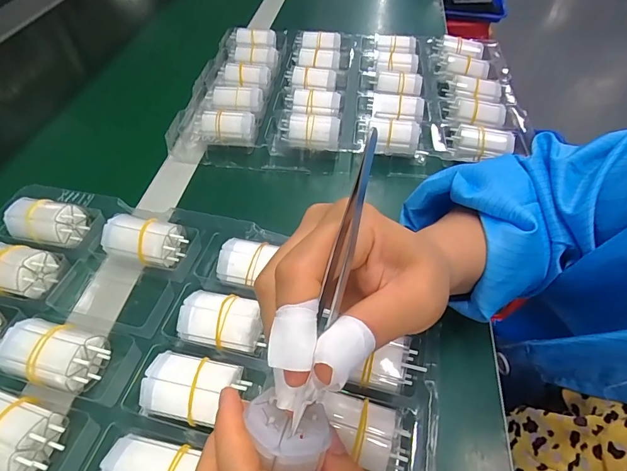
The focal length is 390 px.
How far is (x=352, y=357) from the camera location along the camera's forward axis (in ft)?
0.481

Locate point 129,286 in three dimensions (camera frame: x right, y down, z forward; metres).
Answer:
(-0.157, 0.043, 0.330)

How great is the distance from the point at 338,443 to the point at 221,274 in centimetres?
16.7

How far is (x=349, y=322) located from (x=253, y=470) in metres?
0.065

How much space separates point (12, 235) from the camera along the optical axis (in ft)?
1.151

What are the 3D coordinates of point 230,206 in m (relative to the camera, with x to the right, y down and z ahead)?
(-0.101, -0.035, 0.467)

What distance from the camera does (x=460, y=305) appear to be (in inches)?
10.80

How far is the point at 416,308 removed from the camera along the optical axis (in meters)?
0.164

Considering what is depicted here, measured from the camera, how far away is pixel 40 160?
1655mm

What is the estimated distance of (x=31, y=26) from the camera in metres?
1.426

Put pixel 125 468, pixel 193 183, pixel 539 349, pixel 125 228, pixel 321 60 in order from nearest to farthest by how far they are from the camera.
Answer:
pixel 125 468 < pixel 539 349 < pixel 125 228 < pixel 193 183 < pixel 321 60

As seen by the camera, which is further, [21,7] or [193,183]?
[21,7]

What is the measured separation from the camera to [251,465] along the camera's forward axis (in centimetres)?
14.5

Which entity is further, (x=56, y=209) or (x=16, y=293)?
(x=56, y=209)

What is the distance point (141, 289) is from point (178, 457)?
15.1 cm

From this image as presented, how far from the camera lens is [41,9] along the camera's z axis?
142.1 cm

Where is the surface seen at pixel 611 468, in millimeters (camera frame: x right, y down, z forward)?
(165, 129, 213)

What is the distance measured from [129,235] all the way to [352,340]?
24.4 cm

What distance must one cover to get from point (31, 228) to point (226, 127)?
21.0 cm

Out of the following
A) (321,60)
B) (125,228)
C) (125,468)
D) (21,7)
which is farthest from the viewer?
(21,7)

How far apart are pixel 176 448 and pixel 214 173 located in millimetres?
288

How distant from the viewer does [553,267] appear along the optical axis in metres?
0.284

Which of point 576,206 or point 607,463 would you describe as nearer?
point 607,463
